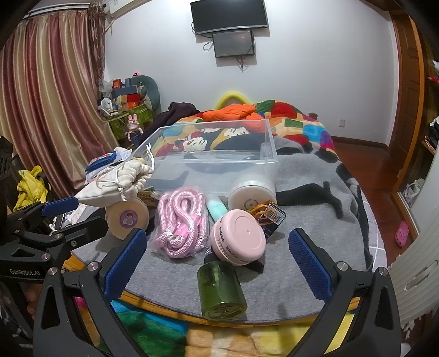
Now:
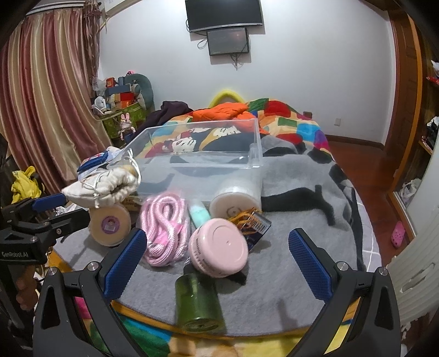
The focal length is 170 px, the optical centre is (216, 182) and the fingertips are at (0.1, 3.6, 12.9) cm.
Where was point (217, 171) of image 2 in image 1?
[233, 167]
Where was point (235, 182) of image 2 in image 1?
[252, 176]
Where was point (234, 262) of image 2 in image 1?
[254, 249]
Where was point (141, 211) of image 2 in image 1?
[159, 206]
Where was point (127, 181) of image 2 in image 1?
[144, 169]
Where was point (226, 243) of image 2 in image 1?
[247, 232]
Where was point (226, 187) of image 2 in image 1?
[244, 181]
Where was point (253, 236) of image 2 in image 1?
[269, 227]
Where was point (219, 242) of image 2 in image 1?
[240, 230]
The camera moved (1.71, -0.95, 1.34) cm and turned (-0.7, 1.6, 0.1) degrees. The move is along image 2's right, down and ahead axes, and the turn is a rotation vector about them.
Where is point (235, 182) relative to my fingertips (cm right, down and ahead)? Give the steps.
Match in image 1: (252, 176)
Lens distortion: small
With the camera's turn undone = (252, 176) rotated by (0.7, -1.6, -0.1) degrees = (247, 174)
Shift in x = 247 - 235 = 12 px
Pixels from centre = 247 - 216 = 31 px
Depth = (focal length * move right - pixels from centre * move ahead) / shift = (170 * 1.71 - 31 * 1.34) / 12 = (290.7 - 41.54) / 12 = 249.16 / 12 = 20.8 cm
Right of the camera = (x - centre x) * depth / focal length = (235 - 216) * 20.8 / 170 = 2.3 cm
Down from the camera = (y - centre y) * depth / focal length = (182 - 182) * 20.8 / 170 = 0.0 cm
From the fingertips = (right, down, depth) - fingertips = (2.3, 0.0, 20.8) - (0.1, 3.6, 12.9) = (2.2, -3.6, 7.9) cm
Between the fingers? no
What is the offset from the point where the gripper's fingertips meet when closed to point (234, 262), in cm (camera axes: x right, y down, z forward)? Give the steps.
Match in image 1: (254, 249)
Lens distortion: small
With the camera's turn undone = (254, 249) rotated by (0.7, -1.6, -0.1) degrees = (249, 246)
Shift in y = 246 - 262 = -16 px
Pixels from centre = 246 - 182 = 64 px
Depth = (focal length * move down - pixels from centre * move ahead) / shift = (170 * (-0.95) - 64 * 1.34) / (-16) = (-161.5 - 85.76) / (-16) = -247.26 / (-16) = 15.5 cm
Right of the camera ≈ 1.8 cm
Down from the camera ≈ 7.9 cm
From the fingertips = (right, down, depth) - fingertips = (1.8, 7.9, 15.5) - (0.1, 3.6, 12.9) = (1.7, 4.3, 2.6) cm
Between the fingers? no
